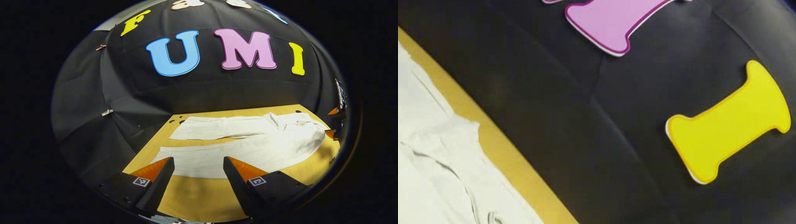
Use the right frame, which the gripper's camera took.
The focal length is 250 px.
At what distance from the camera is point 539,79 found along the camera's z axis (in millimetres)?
536

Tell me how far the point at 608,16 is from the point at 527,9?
18.3 centimetres

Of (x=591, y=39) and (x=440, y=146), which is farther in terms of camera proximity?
(x=591, y=39)

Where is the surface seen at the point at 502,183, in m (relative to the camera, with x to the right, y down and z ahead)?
(-0.172, 0.150, 0.413)

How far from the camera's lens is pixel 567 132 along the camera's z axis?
538 millimetres

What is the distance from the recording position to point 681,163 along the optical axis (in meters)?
0.496

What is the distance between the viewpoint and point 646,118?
50.2cm

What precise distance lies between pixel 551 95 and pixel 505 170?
0.210 metres

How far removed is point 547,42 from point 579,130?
0.739ft

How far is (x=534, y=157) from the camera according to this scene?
56.7 centimetres

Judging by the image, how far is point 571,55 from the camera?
0.516 m

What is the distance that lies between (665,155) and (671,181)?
0.064 meters

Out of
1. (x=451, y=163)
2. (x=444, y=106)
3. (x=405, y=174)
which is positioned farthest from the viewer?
(x=444, y=106)

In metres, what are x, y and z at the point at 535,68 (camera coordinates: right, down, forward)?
(-0.127, -0.110, 0.535)

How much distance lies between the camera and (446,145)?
1.146 ft

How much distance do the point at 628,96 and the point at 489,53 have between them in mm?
341

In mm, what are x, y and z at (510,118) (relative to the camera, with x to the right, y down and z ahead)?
(-204, 15, 568)

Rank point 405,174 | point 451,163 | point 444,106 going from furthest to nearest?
point 444,106 > point 451,163 > point 405,174

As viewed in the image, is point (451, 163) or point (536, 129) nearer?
point (451, 163)

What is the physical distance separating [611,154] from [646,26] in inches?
12.31

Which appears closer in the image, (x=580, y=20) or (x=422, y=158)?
(x=422, y=158)

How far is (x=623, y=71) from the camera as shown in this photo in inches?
19.76

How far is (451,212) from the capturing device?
9.17 inches
